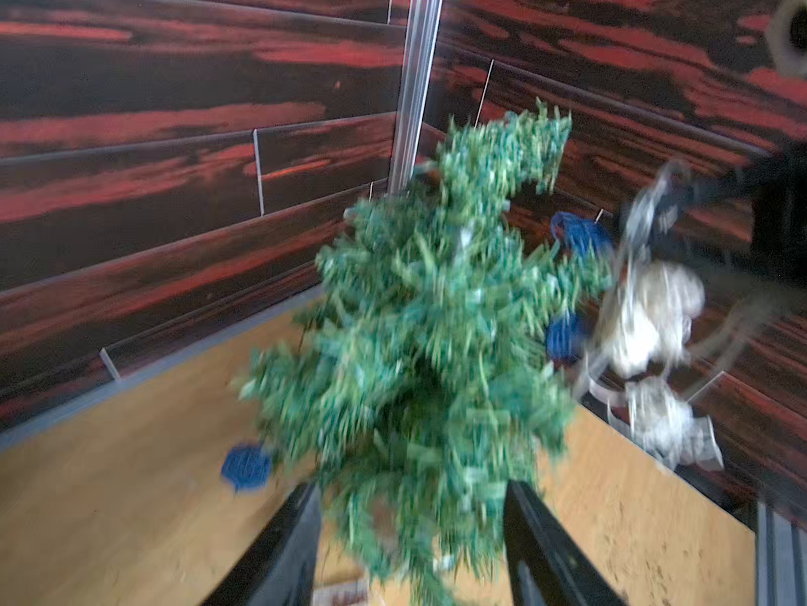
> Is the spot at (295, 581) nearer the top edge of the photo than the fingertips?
No.
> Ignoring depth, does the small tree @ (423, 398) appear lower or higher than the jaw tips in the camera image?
In the camera image, the small tree @ (423, 398) appears higher than the jaw tips.
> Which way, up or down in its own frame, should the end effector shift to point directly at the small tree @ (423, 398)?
You'd move down.
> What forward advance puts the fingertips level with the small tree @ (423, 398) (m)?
Looks like 0.080 m.
